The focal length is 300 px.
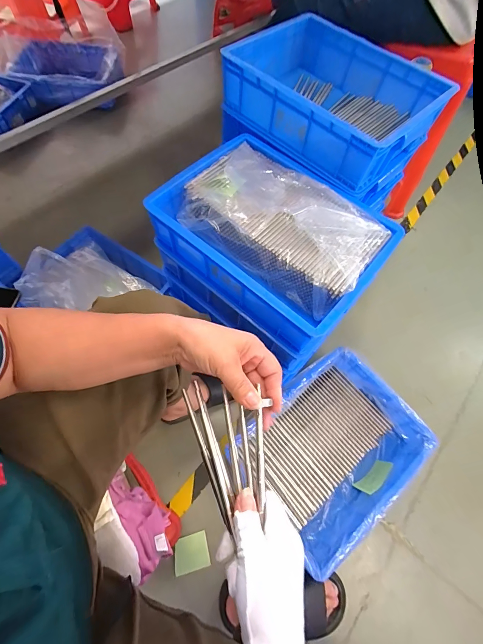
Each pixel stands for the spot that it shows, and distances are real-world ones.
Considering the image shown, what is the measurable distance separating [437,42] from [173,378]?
104.1cm

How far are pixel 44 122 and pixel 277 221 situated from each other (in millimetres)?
985

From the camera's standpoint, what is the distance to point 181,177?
0.582m

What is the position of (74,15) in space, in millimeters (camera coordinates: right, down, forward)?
(-774, -1417, 1344)

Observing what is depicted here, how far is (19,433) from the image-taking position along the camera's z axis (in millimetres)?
343

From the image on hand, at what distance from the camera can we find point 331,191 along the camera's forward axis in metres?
0.572

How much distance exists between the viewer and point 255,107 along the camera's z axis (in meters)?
0.644

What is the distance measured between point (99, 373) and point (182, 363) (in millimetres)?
88

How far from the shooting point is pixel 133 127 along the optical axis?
4.508ft

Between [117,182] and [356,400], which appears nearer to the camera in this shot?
[356,400]

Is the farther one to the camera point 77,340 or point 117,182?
point 117,182

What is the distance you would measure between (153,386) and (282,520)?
0.218 m

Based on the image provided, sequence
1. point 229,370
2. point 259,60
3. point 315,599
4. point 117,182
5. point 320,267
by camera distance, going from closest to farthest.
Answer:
1. point 229,370
2. point 320,267
3. point 315,599
4. point 259,60
5. point 117,182

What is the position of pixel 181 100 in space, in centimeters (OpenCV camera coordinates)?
(-27.3, -100.0, 132.8)

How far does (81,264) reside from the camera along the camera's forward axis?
0.793 metres

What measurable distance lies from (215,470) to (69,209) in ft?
3.676

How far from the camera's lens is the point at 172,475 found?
2.422 ft

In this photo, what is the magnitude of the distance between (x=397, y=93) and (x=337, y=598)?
1085 mm

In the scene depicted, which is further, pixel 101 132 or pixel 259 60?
pixel 101 132

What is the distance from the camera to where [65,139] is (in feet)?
3.971

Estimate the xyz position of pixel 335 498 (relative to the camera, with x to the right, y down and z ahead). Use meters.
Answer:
(0.227, 0.425, 0.741)

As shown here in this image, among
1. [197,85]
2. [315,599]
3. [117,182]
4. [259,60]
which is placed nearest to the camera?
[315,599]

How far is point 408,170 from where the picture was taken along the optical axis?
101.5 cm
